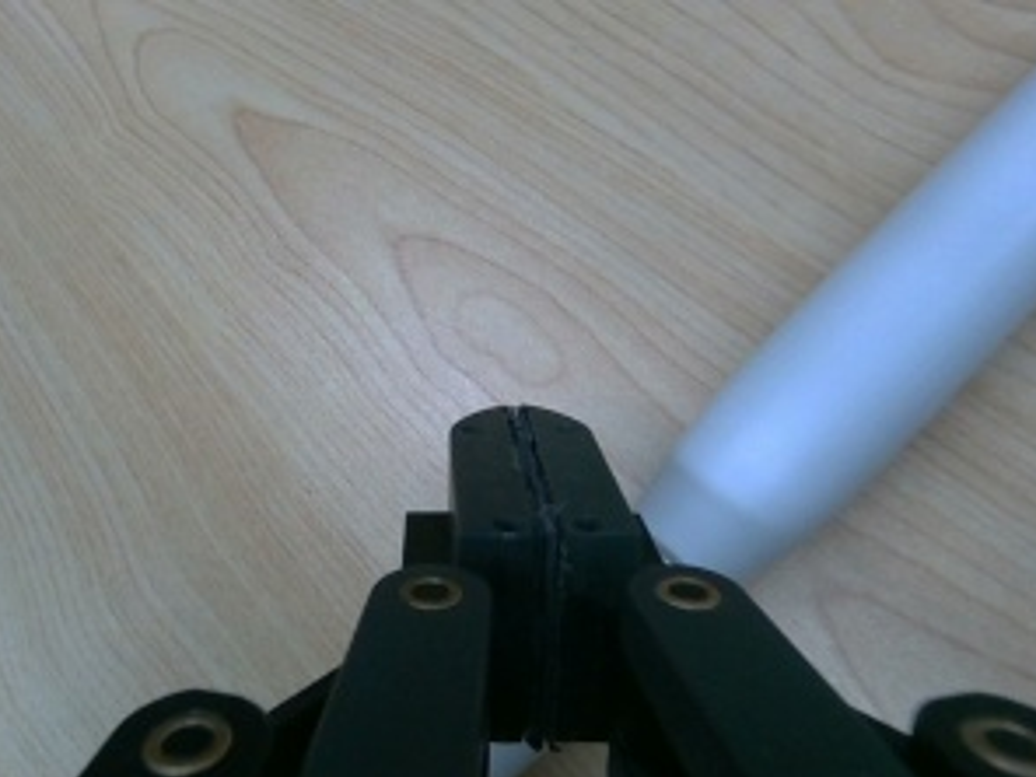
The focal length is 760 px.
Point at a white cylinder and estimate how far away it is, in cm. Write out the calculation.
Location: (922, 302)
Endpoints: (878, 229), (997, 343)
Size in the image = sqrt((997 - 878)**2 + (343 - 229)**2) = 165 px
Real size ~ 2.5 cm
Distance = focal length * real size / size in the image = 760 * 2.5 / 165 = 11.5 cm
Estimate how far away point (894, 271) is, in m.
0.117
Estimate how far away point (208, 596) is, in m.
0.129
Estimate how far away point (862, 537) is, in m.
0.115
